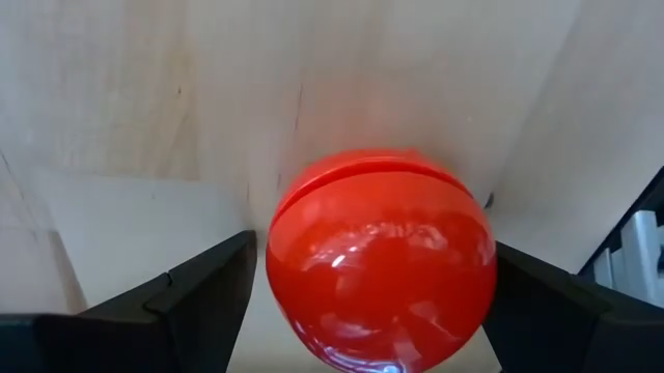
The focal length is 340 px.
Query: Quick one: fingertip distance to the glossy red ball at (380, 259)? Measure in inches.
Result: 1.7
